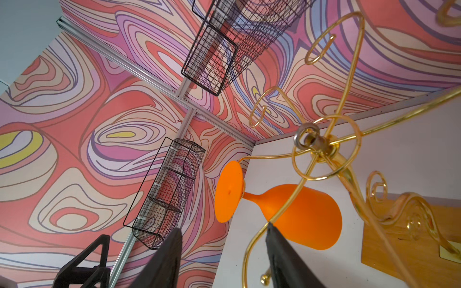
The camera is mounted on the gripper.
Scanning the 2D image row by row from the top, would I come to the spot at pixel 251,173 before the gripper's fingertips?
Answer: Yes.
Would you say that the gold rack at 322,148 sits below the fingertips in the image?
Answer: No.
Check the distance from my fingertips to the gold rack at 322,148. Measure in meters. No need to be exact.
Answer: 0.10 meters, roughly.
